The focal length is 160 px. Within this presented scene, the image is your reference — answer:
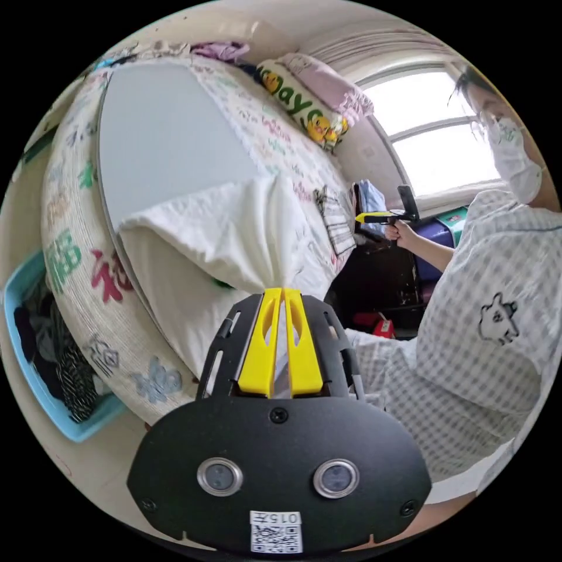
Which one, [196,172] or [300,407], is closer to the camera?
[300,407]

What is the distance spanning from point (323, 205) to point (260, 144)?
45.3 cm

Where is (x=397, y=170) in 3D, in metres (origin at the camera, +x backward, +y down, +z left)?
(-1.270, -1.276, -1.270)

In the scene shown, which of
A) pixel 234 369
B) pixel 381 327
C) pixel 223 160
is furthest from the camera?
pixel 381 327

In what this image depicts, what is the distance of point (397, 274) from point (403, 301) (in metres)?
0.270

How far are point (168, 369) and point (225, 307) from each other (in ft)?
0.588

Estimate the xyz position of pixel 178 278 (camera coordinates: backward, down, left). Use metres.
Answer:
(-0.286, -0.013, 0.206)

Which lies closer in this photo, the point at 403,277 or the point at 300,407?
the point at 300,407

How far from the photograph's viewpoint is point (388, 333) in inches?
43.25

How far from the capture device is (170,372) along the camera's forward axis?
0.256 m

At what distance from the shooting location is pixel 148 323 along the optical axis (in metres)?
0.250

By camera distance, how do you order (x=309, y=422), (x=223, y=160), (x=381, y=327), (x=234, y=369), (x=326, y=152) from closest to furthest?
1. (x=309, y=422)
2. (x=234, y=369)
3. (x=223, y=160)
4. (x=381, y=327)
5. (x=326, y=152)

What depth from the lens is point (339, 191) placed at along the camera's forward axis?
116.7cm

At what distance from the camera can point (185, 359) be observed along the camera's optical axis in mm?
269

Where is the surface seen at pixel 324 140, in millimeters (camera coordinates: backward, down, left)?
(-1151, -1366, -391)

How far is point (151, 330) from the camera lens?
0.251m

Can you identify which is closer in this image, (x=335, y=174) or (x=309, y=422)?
(x=309, y=422)

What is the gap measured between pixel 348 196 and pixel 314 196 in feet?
1.775

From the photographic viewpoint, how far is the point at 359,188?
3.550 ft

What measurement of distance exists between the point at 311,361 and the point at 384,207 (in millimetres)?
1556

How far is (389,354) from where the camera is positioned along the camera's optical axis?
43.6 centimetres

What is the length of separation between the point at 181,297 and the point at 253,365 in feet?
0.937

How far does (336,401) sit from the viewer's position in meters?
0.048
